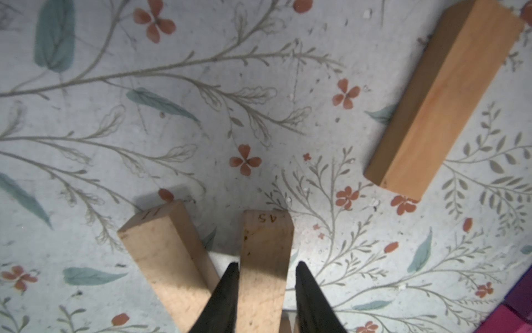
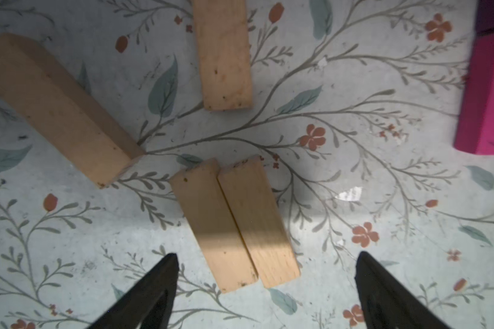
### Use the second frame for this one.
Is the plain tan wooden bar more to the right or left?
left

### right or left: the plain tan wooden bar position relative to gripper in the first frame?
right

